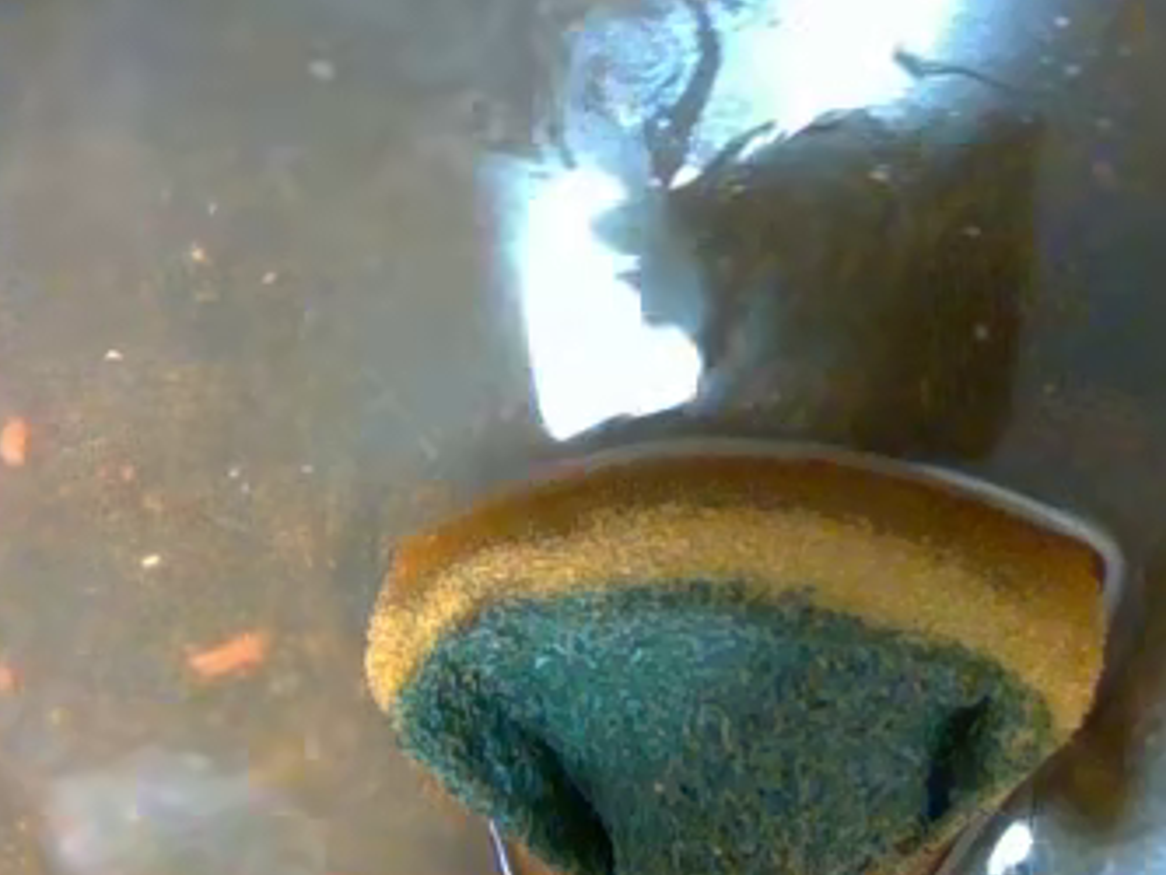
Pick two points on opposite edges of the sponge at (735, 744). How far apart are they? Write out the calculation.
True size ≈ 4.2 cm
Edge pixels: (464, 519), (882, 866)
Size in the image = sqrt((882 - 464)^2 + (866 - 519)^2) = 543 px
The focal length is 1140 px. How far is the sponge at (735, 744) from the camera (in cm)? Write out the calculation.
Distance from the camera = focal length * true size / size in the image = 1140 * 4.2 / 543 = 8.8 cm
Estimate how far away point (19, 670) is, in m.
0.108
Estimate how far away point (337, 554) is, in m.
0.099
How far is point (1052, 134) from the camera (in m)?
0.083
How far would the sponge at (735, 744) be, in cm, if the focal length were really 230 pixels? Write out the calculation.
Distance from the camera = focal length * true size / size in the image = 230 * 4.2 / 543 = 1.8 cm
